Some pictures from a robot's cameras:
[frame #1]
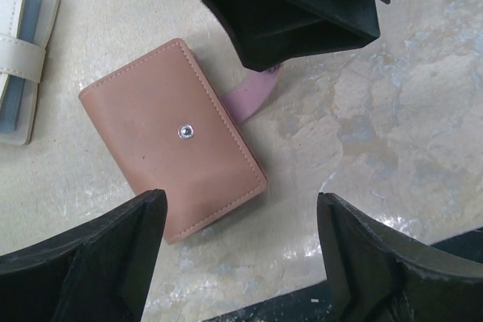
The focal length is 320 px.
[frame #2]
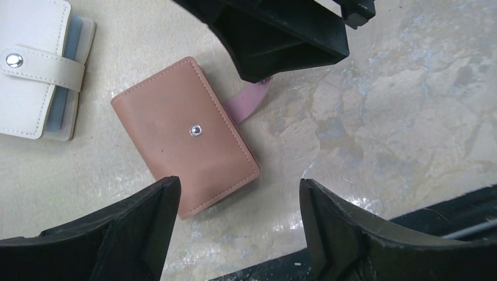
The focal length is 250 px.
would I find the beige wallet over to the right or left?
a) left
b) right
a) left

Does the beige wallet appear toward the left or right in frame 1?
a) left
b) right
a) left

